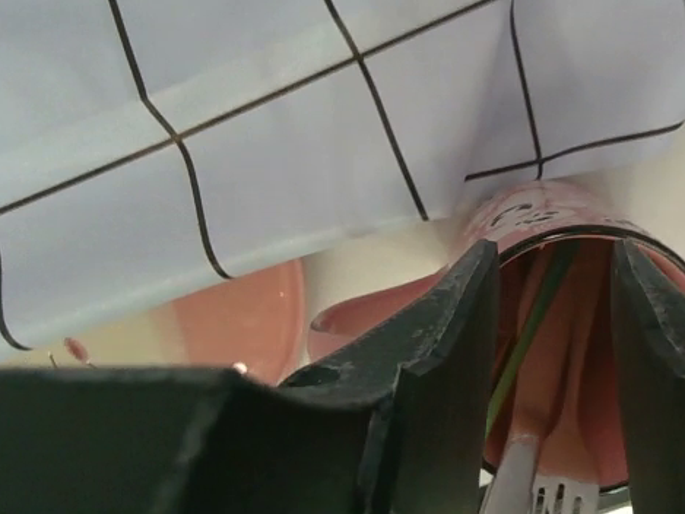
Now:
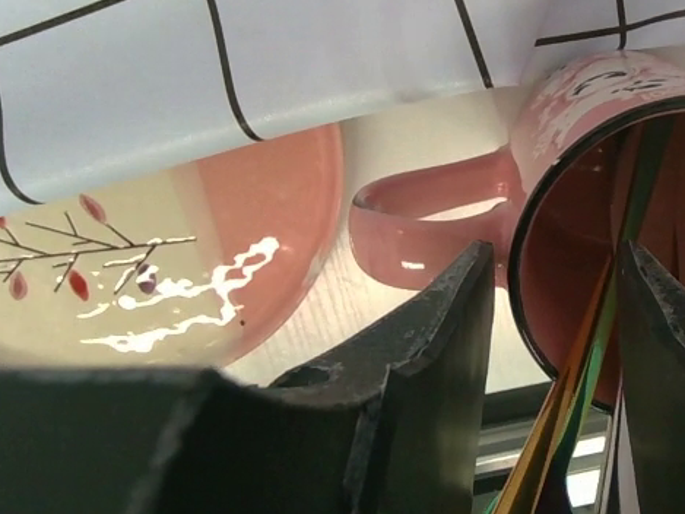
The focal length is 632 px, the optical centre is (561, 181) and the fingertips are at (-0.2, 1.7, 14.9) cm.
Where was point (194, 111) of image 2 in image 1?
[173, 257]
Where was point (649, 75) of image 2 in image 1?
[547, 207]
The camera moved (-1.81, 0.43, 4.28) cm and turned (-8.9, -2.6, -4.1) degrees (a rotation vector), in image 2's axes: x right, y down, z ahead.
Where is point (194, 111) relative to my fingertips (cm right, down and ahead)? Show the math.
In image 1: (173, 257)
Lens distortion: small
Corrected for the turn = (173, 257) rotated by (8.9, 2.6, 4.1) degrees = (212, 132)
Disparity in y = 132 - 111 = 21 px
Pixels from centre = 132 - 181 = -49 px
Depth = (focal length * move down - pixels from centre * move ahead) / disparity = (632 * 0.43 - (-49) * 4.28) / 21 = (271.76 - (-209.72)) / 21 = 481.48 / 21 = 22.9 cm
Right of the camera: about -13.4 cm
Down from the camera: about -2.6 cm
From the fingertips = (right, down, depth) - fingertips = (-13.4, -2.6, 22.9) - (-0.2, 1.7, 14.9) = (-13.2, -4.3, 8.0) cm
Is that point where the fingertips would close? no
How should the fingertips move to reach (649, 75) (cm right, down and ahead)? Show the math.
In image 1: (547, 207)
Lens distortion: small
Corrected for the turn = (547, 207) rotated by (8.9, 2.6, 4.1) degrees = (577, 109)
Disparity in x = 577 - 649 = -72 px
Pixels from centre = 577 - 561 = 16 px
Depth = (focal length * move right - pixels from centre * move ahead) / disparity = (632 * (-1.81) - 16 * 4.28) / (-72) = (-1143.92 - 68.48) / (-72) = -1212.4 / (-72) = 16.8 cm
Right of the camera = (x - centre x) * depth / focal length = (649 - 561) * 16.8 / 632 = 2.3 cm
Down from the camera = (y - centre y) * depth / focal length = (75 - 181) * 16.8 / 632 = -2.8 cm
From the fingertips = (right, down, depth) - fingertips = (2.3, -2.8, 16.8) - (-0.2, 1.7, 14.9) = (2.5, -4.5, 1.9) cm
Is that point where the fingertips would close? no
